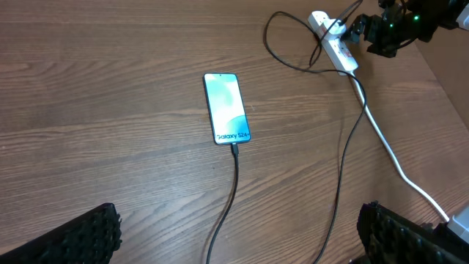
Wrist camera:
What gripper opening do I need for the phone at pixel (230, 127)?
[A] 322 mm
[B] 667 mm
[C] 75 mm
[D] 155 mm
C
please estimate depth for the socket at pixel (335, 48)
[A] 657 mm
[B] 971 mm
A
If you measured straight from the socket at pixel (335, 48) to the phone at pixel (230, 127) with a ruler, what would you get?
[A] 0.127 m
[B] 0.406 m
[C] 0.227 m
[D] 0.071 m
B
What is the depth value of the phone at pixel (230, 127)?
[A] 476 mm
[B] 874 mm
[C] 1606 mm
A
